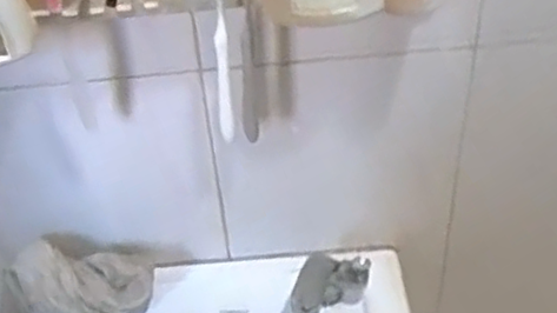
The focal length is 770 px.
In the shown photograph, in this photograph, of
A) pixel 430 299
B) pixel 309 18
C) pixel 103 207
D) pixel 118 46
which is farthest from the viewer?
pixel 430 299

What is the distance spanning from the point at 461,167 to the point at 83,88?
396mm

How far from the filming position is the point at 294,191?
0.820 meters

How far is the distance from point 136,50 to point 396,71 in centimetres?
24.1

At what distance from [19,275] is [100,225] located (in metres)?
0.096

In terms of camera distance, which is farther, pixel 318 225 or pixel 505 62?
pixel 318 225

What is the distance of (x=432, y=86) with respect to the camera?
738 millimetres

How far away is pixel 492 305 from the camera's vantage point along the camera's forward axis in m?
1.033

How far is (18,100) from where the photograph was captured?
2.276 feet

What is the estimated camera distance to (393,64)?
71.2 centimetres

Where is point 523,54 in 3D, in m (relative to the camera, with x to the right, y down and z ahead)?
(0.231, -0.097, 0.726)

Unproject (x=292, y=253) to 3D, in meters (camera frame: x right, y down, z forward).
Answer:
(0.016, 0.108, 0.871)

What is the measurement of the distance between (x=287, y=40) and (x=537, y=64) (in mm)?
249

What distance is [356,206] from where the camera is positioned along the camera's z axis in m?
0.841

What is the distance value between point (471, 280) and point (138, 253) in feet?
1.379

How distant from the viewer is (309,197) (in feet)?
2.720

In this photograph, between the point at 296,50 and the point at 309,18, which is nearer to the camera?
the point at 309,18

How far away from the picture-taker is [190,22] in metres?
0.638

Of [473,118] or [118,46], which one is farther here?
[473,118]

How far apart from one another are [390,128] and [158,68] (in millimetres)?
243

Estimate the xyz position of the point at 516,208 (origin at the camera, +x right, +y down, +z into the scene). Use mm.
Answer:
(268, 58, 879)

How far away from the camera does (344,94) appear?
0.732 meters

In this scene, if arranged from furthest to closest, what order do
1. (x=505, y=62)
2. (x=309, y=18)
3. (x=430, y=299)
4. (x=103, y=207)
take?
1. (x=430, y=299)
2. (x=103, y=207)
3. (x=505, y=62)
4. (x=309, y=18)
